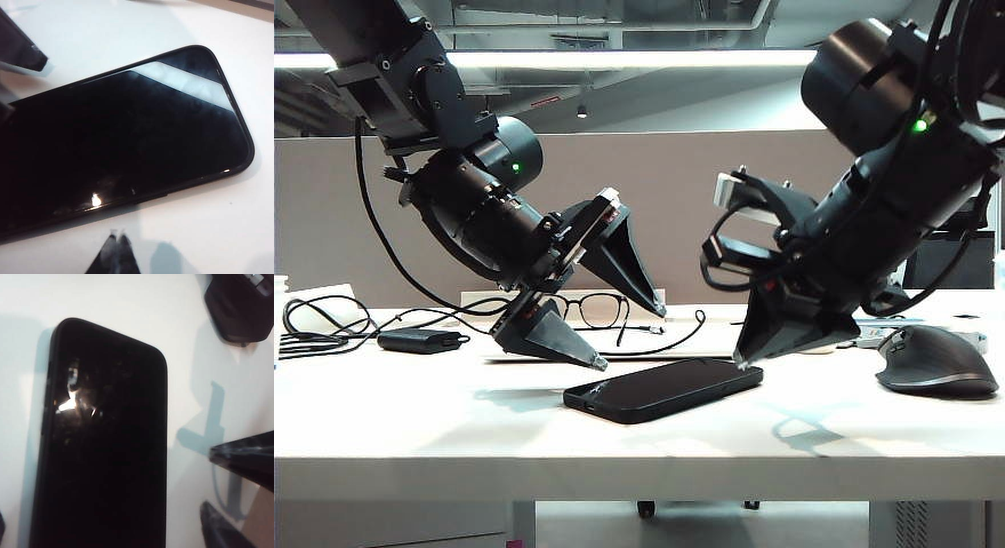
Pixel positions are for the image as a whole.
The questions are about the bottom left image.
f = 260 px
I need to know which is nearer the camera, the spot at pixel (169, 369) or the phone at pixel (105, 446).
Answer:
the phone at pixel (105, 446)
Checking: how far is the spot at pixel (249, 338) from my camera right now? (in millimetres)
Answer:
approximately 260 mm
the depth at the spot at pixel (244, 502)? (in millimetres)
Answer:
approximately 241 mm
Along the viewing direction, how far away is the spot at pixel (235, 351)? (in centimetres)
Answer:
approximately 26.8 cm
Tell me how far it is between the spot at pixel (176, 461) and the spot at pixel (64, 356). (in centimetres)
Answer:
approximately 11.0 cm
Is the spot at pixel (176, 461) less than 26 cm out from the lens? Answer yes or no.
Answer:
yes
